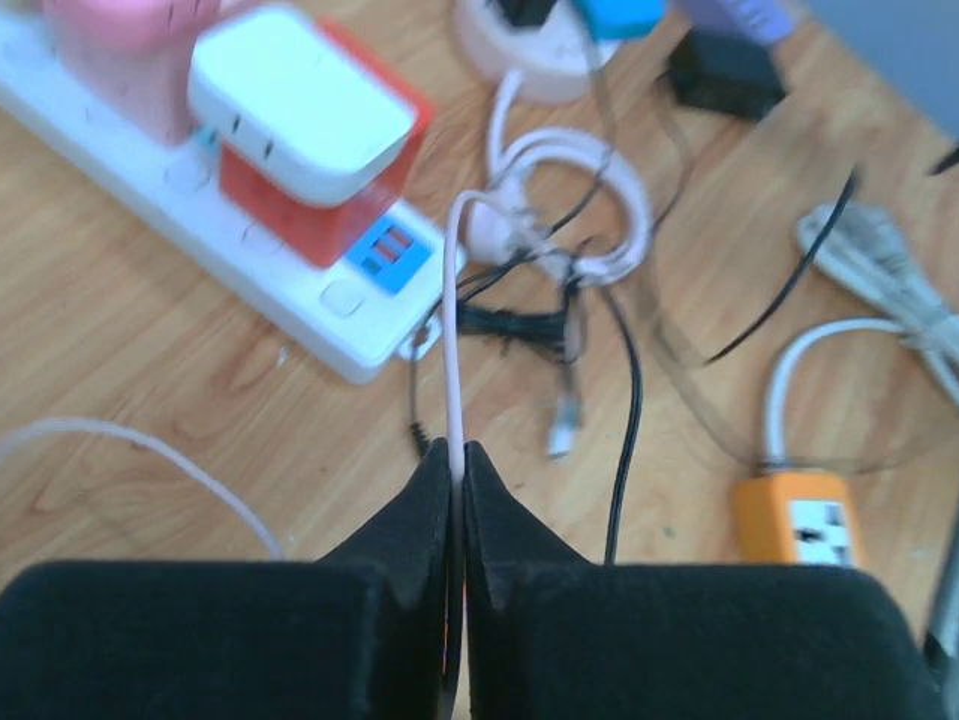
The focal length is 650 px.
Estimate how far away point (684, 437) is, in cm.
34.6
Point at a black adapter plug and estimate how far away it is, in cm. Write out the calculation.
Position in the image: (725, 78)
Edges: (668, 62), (783, 87)
Apparent size = √((783 - 668)² + (87 - 62)²) = 118 px
Actual size ≈ 7.9 cm
Depth = focal length · actual size / apparent size = 650 · 7.9 / 118 = 43.5 cm
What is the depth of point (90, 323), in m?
0.269
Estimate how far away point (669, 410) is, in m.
0.349
